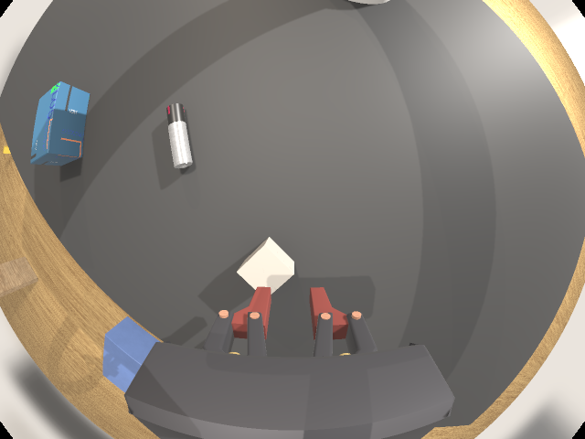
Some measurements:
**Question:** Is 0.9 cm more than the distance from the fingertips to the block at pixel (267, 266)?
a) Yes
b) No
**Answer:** b) No

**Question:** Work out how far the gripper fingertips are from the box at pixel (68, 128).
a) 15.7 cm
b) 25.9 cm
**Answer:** b) 25.9 cm

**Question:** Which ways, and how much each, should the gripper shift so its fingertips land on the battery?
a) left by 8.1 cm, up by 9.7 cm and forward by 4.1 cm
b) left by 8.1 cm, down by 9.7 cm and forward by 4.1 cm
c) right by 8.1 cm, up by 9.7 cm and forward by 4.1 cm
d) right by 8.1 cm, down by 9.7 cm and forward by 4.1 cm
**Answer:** a) left by 8.1 cm, up by 9.7 cm and forward by 4.1 cm

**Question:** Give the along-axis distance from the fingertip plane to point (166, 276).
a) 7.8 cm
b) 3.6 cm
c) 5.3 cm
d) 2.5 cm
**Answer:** b) 3.6 cm

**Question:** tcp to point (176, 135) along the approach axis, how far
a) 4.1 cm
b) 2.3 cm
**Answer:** a) 4.1 cm

